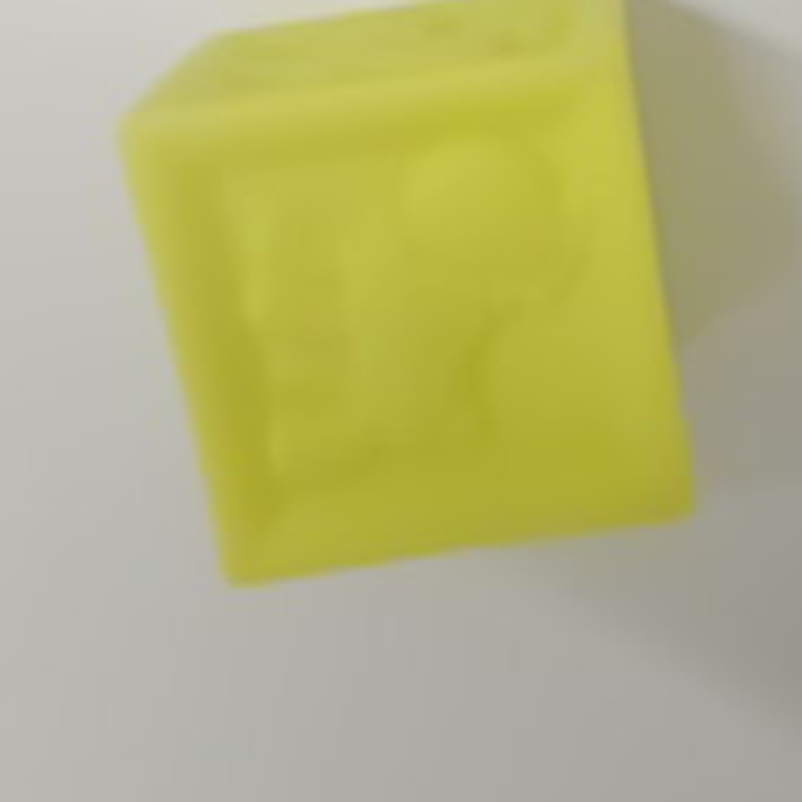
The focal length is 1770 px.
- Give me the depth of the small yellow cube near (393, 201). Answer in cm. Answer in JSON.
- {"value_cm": 18.6}
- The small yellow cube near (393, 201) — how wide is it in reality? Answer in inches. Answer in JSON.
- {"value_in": 2.0}
